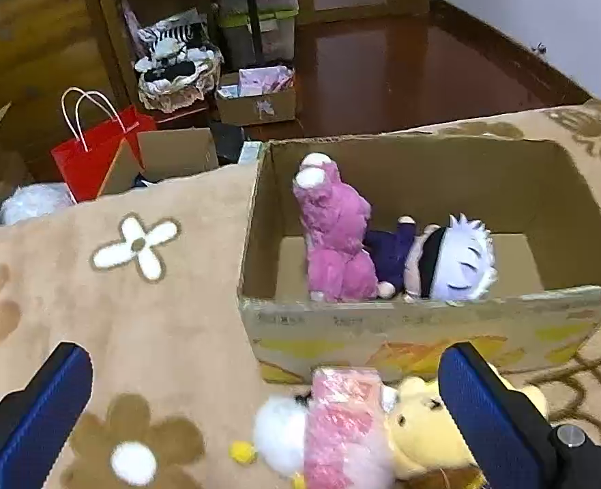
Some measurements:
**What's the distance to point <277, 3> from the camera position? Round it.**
132 cm

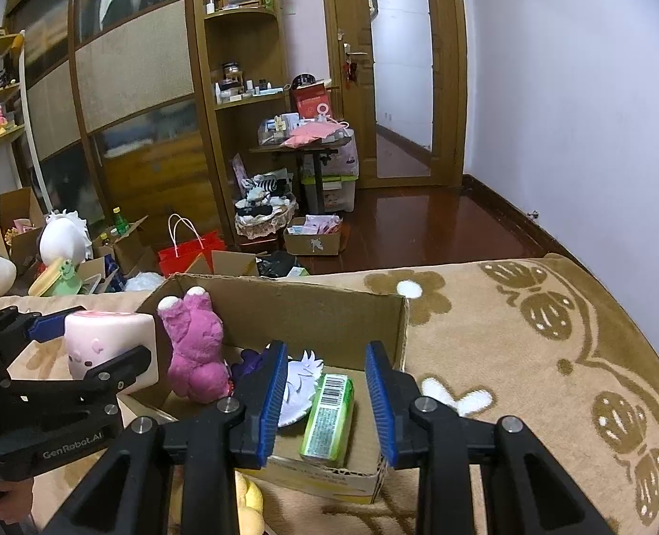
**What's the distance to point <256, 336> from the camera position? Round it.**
29 cm

